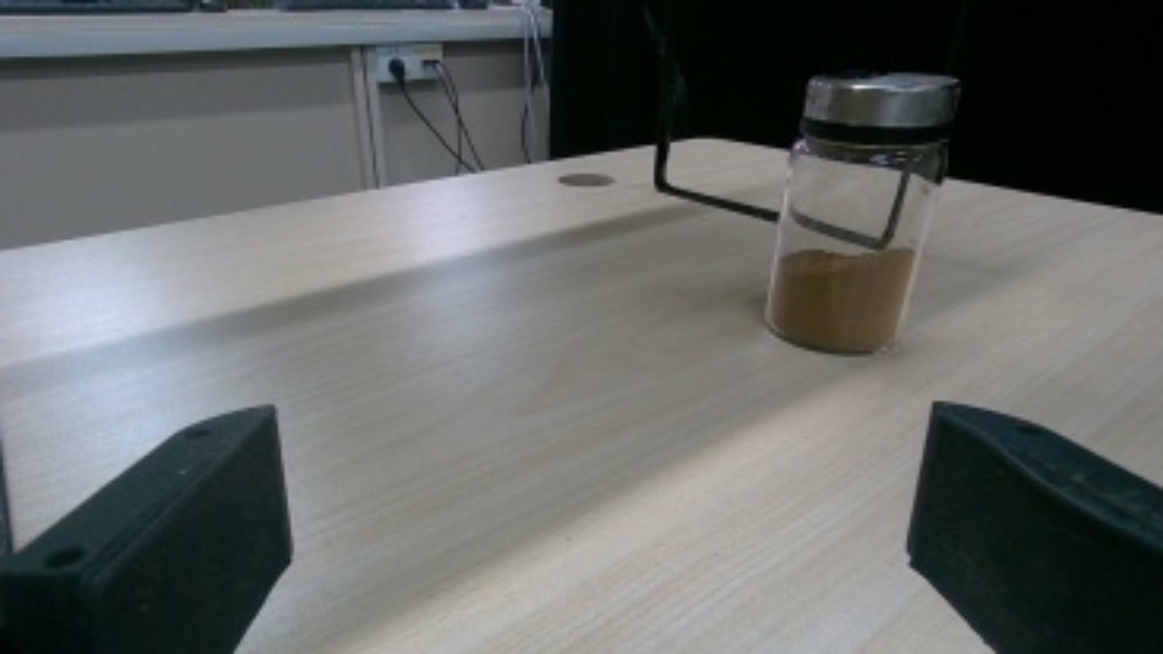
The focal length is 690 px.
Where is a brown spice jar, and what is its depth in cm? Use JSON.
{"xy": [839, 292], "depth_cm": 28.3}
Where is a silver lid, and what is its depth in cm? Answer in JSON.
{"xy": [905, 102], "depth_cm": 24.3}
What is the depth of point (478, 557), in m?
0.187
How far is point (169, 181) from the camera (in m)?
1.461
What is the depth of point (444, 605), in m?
0.172
